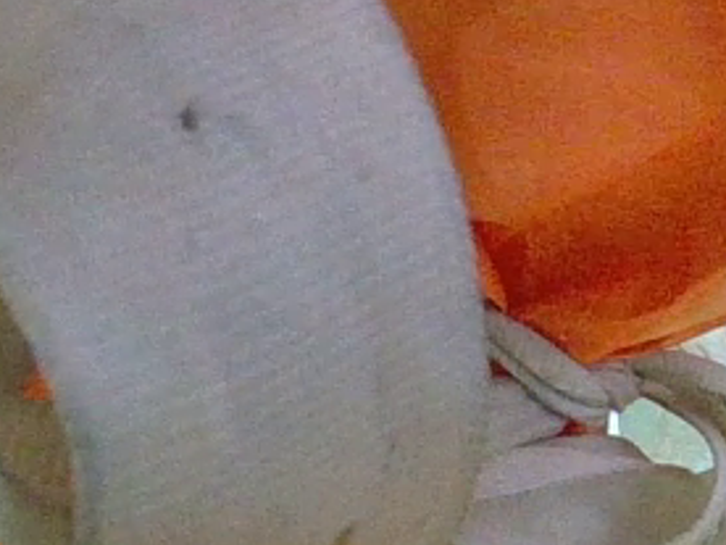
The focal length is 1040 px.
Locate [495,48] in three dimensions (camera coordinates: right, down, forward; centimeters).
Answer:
(1.1, -1.9, 8.9)

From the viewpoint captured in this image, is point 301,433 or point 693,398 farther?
point 693,398

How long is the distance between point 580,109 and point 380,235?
0.039 m

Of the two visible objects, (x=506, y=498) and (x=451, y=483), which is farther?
(x=506, y=498)

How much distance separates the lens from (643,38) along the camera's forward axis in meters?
0.088

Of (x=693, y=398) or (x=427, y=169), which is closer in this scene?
(x=427, y=169)

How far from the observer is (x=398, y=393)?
61mm

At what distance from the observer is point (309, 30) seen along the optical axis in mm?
57

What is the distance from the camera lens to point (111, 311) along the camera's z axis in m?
0.054

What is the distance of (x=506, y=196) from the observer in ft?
0.306

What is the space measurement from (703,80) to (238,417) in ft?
0.176

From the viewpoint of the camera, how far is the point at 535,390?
0.101m

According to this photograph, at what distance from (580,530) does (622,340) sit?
1.9 cm

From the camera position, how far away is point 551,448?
0.103 m

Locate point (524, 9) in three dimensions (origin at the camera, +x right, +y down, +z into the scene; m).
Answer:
(0.014, -0.022, 0.088)

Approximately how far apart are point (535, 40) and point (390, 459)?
4.2 centimetres

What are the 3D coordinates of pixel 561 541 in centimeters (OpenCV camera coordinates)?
(1.9, 2.6, 10.2)

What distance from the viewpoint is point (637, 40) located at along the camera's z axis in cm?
8.8

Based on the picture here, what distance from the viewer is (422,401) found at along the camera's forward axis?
0.062 meters

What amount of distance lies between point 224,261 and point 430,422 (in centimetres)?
1.6

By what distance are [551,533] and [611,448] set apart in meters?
0.010
